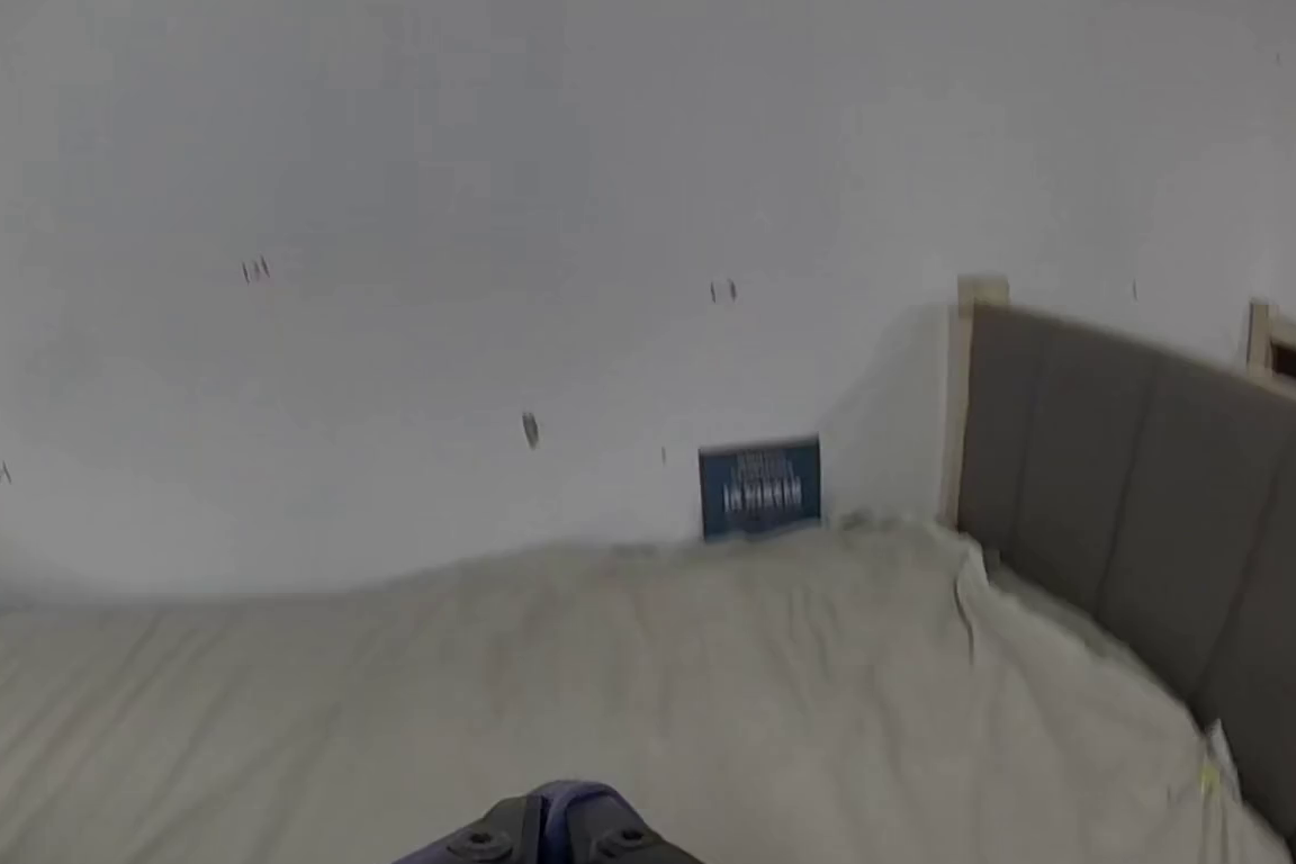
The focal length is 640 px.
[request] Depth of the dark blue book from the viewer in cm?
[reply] 87.6 centimetres
